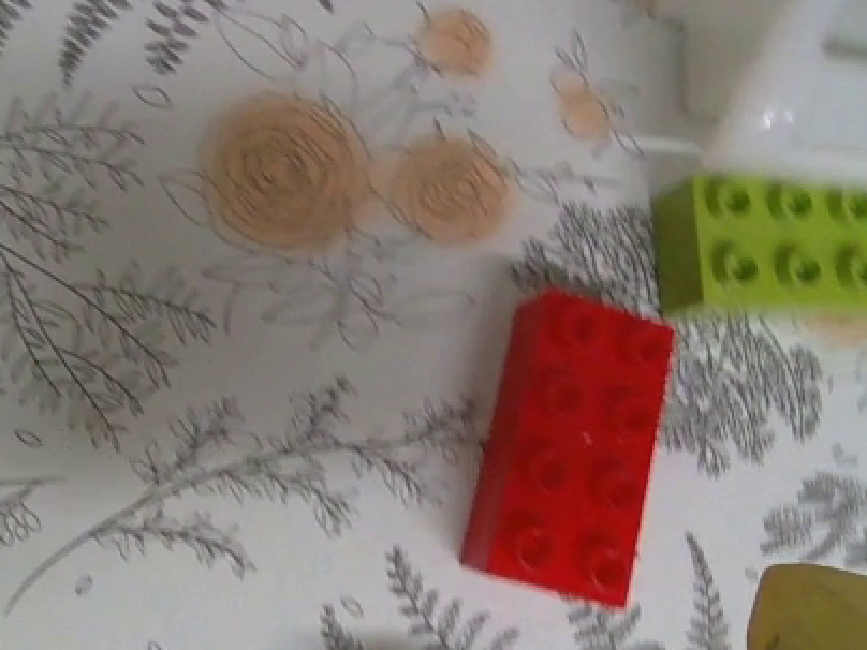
**Question:** Moving the red lego seen at [580, 400] the least distance sideways to touch a side border, which border, right or left, would it touch?
**Answer:** right

**Question:** In 'from the camera, the lime-green lego seen at [741, 243] is on the ___ of the red lego seen at [580, 400]', which option is correct, right or left?
**Answer:** right

**Question:** Where would you grab the lime-green lego seen at [741, 243], its right or left side, to pull it in toward the middle of the image?
**Answer:** left

